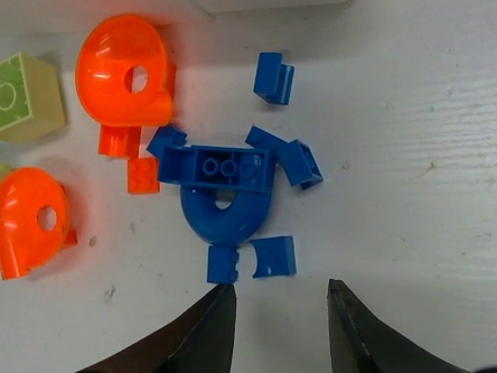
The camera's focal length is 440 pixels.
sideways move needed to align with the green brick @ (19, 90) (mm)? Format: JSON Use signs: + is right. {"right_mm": -123}
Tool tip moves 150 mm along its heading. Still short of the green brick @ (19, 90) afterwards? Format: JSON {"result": false}
